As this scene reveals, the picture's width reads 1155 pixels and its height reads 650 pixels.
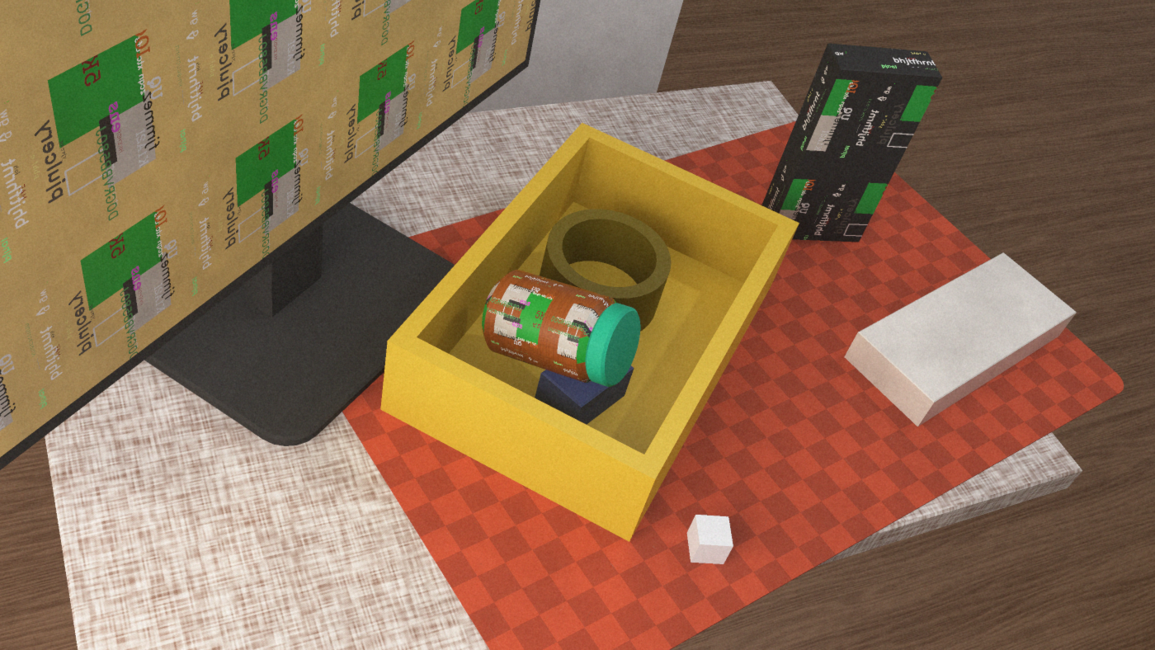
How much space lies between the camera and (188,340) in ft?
2.67

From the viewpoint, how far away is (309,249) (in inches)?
32.99

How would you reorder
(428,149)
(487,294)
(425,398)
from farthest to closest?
(428,149) → (487,294) → (425,398)

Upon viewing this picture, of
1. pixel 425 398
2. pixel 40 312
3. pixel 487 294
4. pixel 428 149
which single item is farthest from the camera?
pixel 428 149

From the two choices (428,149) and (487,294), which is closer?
(487,294)

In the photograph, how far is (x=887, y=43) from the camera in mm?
2560

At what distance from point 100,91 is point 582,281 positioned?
0.40 meters

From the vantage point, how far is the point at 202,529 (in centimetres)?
72.8

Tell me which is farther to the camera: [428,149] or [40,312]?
[428,149]

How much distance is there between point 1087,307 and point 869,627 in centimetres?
87.6

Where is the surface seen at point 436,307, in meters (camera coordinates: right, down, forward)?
(-0.097, -0.012, 0.790)

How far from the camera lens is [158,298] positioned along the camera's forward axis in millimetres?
685

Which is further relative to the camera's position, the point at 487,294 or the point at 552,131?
the point at 552,131

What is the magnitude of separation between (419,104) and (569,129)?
0.26 metres

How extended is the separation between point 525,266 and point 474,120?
0.644 ft

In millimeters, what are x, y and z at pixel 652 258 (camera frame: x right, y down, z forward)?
(60, -53, 912)

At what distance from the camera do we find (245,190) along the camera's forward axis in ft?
2.32

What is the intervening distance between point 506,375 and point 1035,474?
1.384 feet

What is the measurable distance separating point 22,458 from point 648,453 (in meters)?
1.05

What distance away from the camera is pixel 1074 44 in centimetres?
271.8

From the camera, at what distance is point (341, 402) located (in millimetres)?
802

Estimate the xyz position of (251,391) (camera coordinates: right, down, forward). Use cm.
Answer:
(-22.7, 4.6, 79.3)

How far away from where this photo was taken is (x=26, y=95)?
514 millimetres
